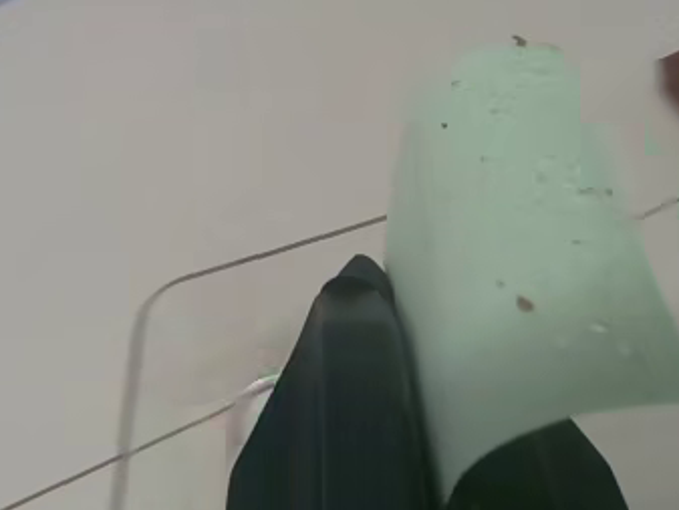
quick q: the green note at pixel x=532, y=248 under 10 centimeters from the cam? Write 1 for yes and 0 for no. Answer: 1
The spot at x=659, y=307 — depth (cm)? Number only. Answer: 6.8
Relative to the camera, is the spot at x=256, y=375 farther off than the spot at x=625, y=238? Write 1 for yes and 0 for no. Answer: 1
What's the camera's distance to the spot at x=585, y=500 (cm)? Number only. Answer: 6.3
